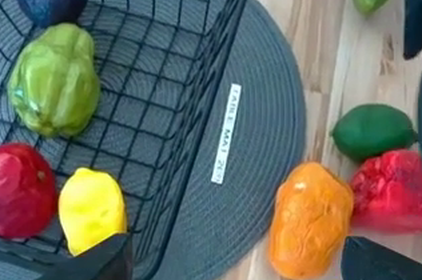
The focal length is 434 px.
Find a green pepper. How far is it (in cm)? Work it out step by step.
Location: (55, 79)
Edge pixels: (9, 79), (99, 79)
Size in the image = 99 − 9 = 90 px
Actual size ≈ 6.4 cm
Distance = focal length × actual size ÷ size in the image = 434 × 6.4 ÷ 90 = 30.9 cm
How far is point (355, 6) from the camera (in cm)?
41.9
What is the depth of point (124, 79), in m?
0.386
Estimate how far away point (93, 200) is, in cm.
30.1
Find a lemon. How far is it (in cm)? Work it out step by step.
Location: (91, 208)
Edge pixels: (59, 217), (124, 198)
Size in the image = √((124 − 59)² + (217 − 198)²) = 68 px
Actual size ≈ 4.5 cm
Distance = focal length × actual size ÷ size in the image = 434 × 4.5 ÷ 68 = 28.7 cm
